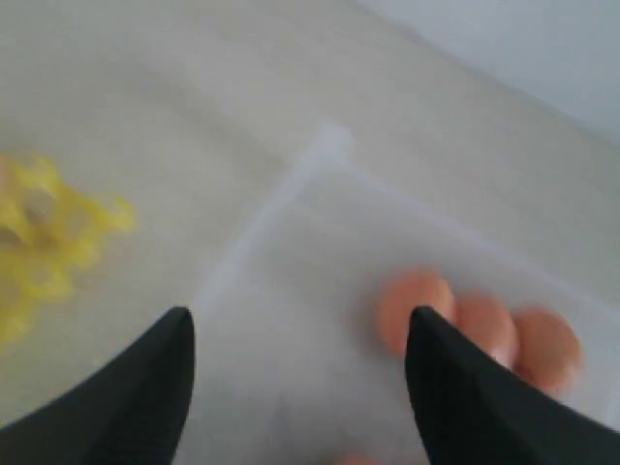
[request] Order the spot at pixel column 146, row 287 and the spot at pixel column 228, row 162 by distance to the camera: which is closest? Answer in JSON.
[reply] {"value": "spot at pixel column 146, row 287"}
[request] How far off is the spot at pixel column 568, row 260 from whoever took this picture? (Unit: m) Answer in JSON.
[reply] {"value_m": 0.373}
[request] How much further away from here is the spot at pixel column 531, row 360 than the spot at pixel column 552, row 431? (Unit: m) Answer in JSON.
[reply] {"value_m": 0.217}
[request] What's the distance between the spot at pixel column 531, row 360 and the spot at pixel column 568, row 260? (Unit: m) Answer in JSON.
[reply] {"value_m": 0.124}
